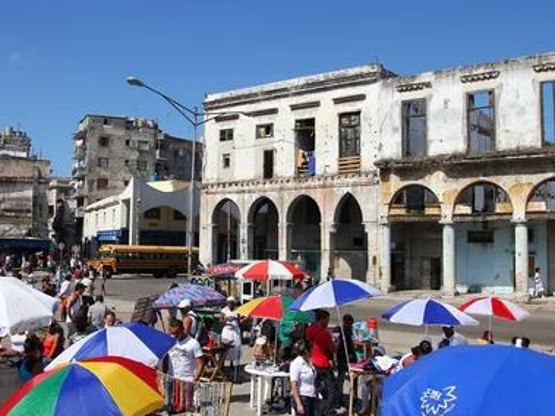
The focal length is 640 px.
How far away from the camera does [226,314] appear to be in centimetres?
1342

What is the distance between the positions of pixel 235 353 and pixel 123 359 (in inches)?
300

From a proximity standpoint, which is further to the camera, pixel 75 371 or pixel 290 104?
pixel 290 104

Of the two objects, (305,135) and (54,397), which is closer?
(54,397)

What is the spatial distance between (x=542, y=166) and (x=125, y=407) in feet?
93.8

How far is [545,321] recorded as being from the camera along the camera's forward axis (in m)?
23.5

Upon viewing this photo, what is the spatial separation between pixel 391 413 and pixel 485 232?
31.0m

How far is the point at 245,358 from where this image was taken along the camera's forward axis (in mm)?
15350

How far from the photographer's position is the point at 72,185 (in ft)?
240

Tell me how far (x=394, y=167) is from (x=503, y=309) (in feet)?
76.7

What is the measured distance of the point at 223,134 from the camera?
42935 mm

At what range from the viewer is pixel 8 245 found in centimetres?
4962

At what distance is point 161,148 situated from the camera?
2950 inches

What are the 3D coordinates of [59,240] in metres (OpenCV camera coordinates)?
(-25.09, 3.78, 72.57)

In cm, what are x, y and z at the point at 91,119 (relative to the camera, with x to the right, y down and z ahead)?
(-2036, -970, 6877)

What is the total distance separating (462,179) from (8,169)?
48578mm

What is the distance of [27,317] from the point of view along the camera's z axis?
8294mm

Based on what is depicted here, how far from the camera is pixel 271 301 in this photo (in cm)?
1205

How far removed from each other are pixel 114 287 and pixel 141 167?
37.2m

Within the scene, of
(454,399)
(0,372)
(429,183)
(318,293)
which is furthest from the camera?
(429,183)

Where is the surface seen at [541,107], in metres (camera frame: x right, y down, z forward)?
(12.42, -4.75, 30.38)

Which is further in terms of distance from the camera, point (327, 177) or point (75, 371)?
point (327, 177)

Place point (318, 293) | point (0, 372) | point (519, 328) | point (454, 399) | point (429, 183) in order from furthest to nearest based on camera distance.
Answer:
point (429, 183)
point (519, 328)
point (318, 293)
point (0, 372)
point (454, 399)
